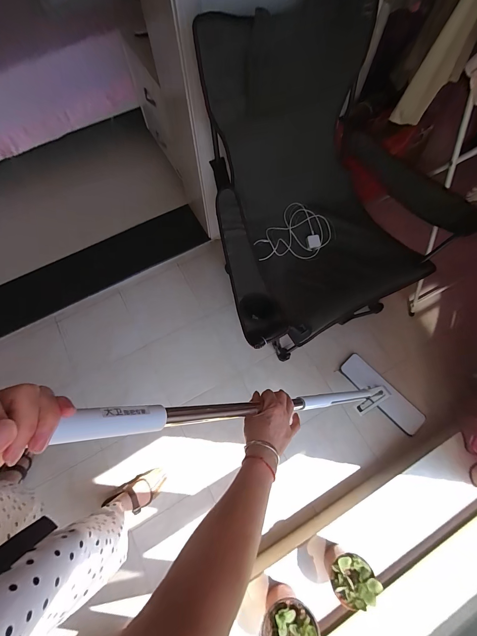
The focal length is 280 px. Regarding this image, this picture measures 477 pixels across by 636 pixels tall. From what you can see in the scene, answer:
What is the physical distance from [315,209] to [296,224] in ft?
0.37

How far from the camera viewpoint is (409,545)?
2.828 feet

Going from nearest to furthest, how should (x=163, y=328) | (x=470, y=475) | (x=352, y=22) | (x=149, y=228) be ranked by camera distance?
(x=352, y=22) < (x=470, y=475) < (x=163, y=328) < (x=149, y=228)

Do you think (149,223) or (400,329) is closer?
(400,329)

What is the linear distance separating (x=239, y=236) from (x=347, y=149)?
600mm

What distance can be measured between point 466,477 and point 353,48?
1357mm

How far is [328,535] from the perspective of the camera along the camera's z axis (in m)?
0.88

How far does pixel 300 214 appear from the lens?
1.08 m

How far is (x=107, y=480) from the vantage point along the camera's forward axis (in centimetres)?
104.5

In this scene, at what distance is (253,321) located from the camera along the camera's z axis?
2.585 feet

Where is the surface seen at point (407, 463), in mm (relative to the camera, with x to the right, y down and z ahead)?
(584, 502, 983)

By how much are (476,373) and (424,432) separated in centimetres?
28.2

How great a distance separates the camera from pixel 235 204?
866 millimetres

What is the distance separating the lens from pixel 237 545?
0.28 meters

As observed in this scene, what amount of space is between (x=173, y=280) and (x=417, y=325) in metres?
1.12

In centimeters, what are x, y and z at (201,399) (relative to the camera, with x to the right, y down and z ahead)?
(-15.3, 33.3, 116.5)

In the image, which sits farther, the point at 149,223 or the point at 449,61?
the point at 149,223

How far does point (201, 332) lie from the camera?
125.1cm

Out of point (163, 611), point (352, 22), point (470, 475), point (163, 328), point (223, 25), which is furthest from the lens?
point (163, 328)

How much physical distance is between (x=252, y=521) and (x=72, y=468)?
3.428ft

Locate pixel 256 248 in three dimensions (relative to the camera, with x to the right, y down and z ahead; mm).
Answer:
(64, -247, 1012)

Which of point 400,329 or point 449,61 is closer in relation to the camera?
point 449,61

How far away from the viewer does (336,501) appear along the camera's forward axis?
98.0cm
